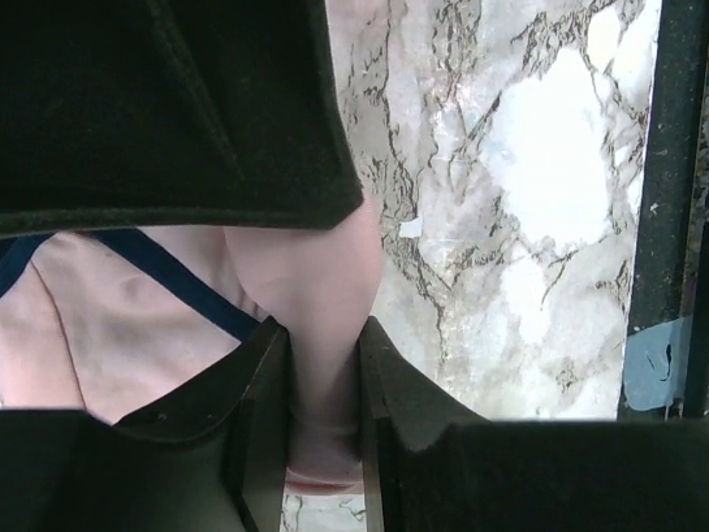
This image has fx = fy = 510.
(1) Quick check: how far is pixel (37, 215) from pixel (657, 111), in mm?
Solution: About 179mm.
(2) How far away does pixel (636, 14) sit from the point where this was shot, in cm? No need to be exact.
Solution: About 15cm.
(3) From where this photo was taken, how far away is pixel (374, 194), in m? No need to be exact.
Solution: About 0.15m.
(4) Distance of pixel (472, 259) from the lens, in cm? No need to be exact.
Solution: About 16cm.
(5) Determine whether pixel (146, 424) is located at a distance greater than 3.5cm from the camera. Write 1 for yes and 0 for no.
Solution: 1
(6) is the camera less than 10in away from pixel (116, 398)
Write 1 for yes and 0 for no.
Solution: 1
